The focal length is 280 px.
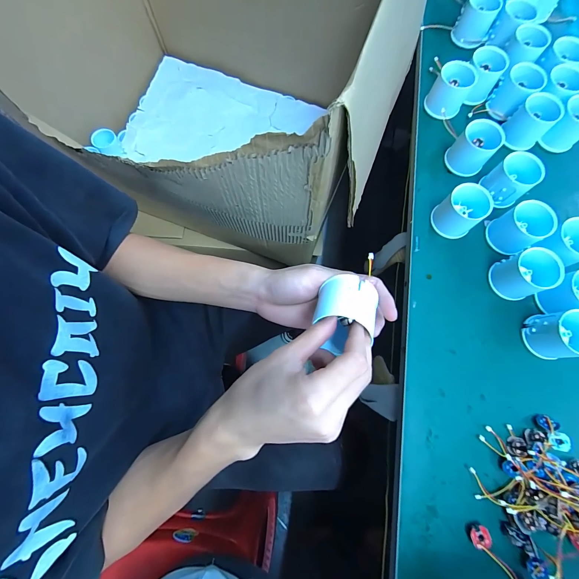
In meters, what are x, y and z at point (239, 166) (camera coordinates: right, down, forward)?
(-0.062, -0.151, 0.349)

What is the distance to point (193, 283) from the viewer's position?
325 mm

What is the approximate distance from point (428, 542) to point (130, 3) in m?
1.082

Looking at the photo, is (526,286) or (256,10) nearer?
(526,286)

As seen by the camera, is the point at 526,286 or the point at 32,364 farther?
the point at 526,286

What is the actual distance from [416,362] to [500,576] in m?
0.219

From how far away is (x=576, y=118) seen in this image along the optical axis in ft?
1.273

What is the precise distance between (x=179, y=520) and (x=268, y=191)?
67.8 cm

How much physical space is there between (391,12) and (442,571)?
0.601m

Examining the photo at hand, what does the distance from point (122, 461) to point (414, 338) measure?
0.354 meters

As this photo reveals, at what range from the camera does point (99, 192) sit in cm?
29.8

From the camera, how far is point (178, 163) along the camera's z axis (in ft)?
1.210

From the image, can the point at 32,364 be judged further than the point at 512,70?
No

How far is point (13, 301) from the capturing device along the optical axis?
19.3cm

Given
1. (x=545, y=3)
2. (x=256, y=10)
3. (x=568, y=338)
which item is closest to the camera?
(x=568, y=338)

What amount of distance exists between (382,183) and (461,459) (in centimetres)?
82.1

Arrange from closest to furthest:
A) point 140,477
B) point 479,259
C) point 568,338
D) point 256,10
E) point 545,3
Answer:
point 140,477
point 568,338
point 479,259
point 545,3
point 256,10

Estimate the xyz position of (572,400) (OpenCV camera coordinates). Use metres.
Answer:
(0.346, 0.136, 0.346)

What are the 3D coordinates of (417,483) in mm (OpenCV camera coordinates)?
(145, 219, 320)

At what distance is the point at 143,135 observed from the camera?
68.4 centimetres

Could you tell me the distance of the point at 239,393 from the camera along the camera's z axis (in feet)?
0.700

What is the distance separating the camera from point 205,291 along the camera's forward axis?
32.2cm

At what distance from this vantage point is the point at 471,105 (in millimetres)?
448
